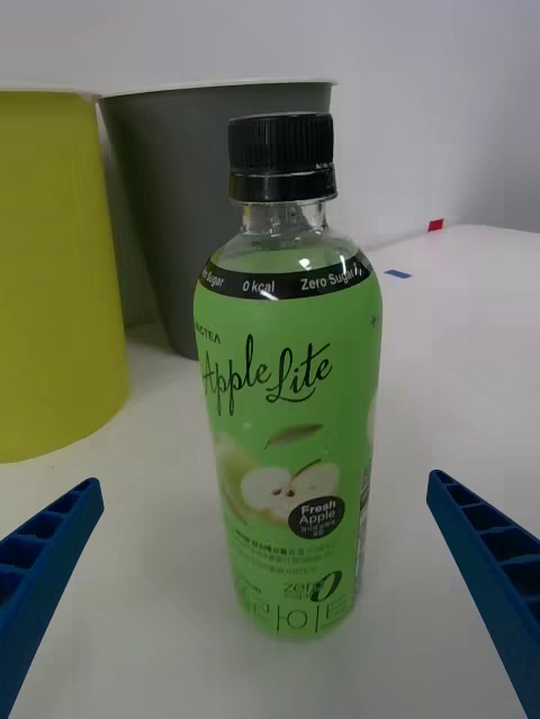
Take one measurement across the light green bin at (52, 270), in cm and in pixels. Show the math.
Physical span ≈ 23.4 cm
Edge pixels: (64, 92), (64, 446)
Apparent span = 446 − 92 = 354 px
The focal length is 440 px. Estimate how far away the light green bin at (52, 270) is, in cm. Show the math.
Distance = focal length × physical span ÷ apparent span = 440 × 23.4 ÷ 354 = 29.1 cm
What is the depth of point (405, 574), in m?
0.222
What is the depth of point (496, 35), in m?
0.700
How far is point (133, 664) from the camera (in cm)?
19.4
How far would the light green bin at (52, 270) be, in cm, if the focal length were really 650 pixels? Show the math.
Distance = focal length × physical span ÷ apparent span = 650 × 23.4 ÷ 354 = 43.0 cm
